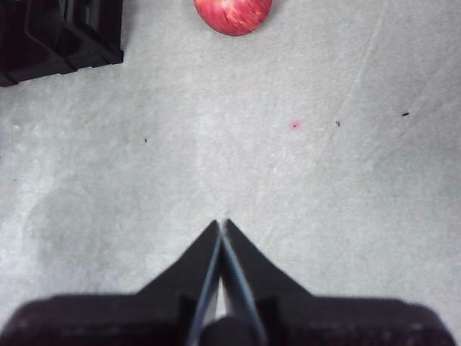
Q: After going 51cm forward, am I still short of the apple at <233, 7>? Answer in JSON.
A: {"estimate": false}
Q: Which way should you move, and how far in each direction, so you point directly at the apple at <233, 7> (cm)? Answer in JSON. Use signs: + is right and down.
A: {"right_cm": 1.0, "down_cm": -9.0}
